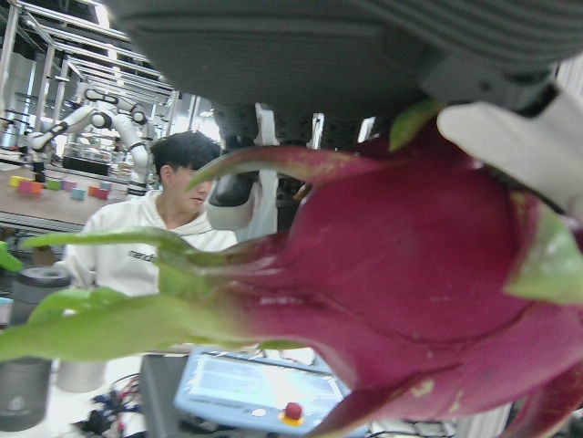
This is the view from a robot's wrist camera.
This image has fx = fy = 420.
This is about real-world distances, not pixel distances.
Q: how far point 493,366 from point 247,310
A: Roughly 5.9 cm.
Q: How far does the camera sit from point 521,302?
A: Roughly 9.8 cm.
Q: If I'm looking through this camera, how far away is point 102,337?
A: Roughly 11.0 cm.
